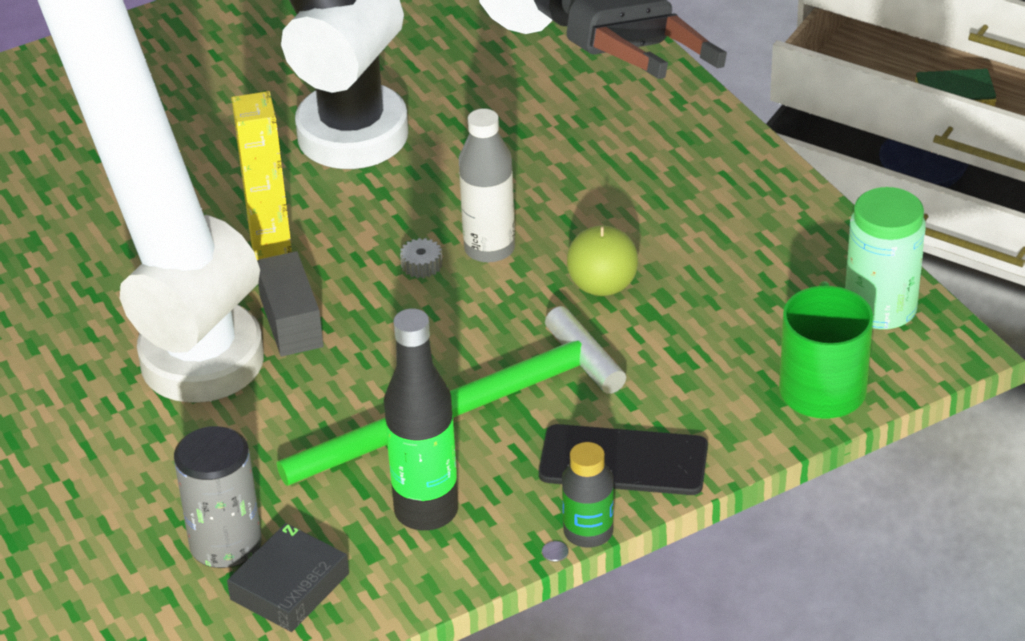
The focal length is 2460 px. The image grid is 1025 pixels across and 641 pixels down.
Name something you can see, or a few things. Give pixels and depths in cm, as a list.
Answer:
- jar [886,254]: 235.6 cm
- bottle [588,497]: 217.9 cm

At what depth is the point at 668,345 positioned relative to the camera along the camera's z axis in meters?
2.42

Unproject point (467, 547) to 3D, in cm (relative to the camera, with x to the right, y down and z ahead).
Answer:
(-4.1, 20.6, 222.8)

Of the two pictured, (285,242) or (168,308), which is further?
(285,242)

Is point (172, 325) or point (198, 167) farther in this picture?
point (198, 167)

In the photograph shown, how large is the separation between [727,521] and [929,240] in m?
0.51

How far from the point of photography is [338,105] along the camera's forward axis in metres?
2.62

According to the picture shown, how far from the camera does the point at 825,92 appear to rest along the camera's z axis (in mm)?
3373

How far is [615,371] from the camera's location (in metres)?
2.36

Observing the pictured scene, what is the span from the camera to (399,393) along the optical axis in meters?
2.15

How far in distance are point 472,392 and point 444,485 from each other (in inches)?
6.06

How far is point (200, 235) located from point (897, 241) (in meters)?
0.66

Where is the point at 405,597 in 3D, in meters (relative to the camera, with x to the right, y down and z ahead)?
(-0.095, 0.246, 2.186)

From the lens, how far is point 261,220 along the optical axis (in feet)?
8.18

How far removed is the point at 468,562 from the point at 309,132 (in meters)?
0.62

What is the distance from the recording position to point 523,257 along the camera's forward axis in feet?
8.29

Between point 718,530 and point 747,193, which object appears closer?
point 747,193

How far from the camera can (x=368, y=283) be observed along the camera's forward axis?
8.221 feet
